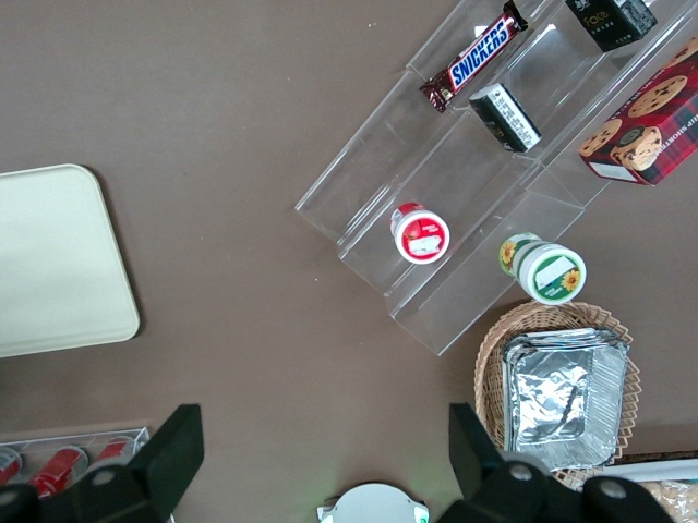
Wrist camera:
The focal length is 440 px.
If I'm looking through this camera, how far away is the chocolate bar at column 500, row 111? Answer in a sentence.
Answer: Seen from the camera, the chocolate bar at column 500, row 111 lies at a depth of 40.6 cm.
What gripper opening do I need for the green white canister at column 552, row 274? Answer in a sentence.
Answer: The estimated width of the green white canister at column 552, row 274 is 5.1 cm.
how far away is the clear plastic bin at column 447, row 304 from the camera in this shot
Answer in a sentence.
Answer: The depth of the clear plastic bin at column 447, row 304 is 56.7 cm.
